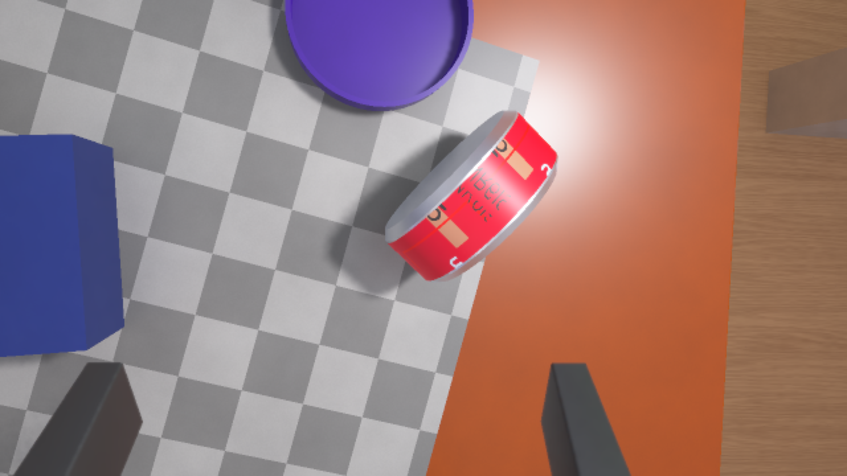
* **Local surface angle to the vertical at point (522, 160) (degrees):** 63
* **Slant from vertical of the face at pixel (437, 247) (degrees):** 43
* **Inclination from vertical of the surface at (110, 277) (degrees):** 0
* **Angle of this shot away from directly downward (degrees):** 10
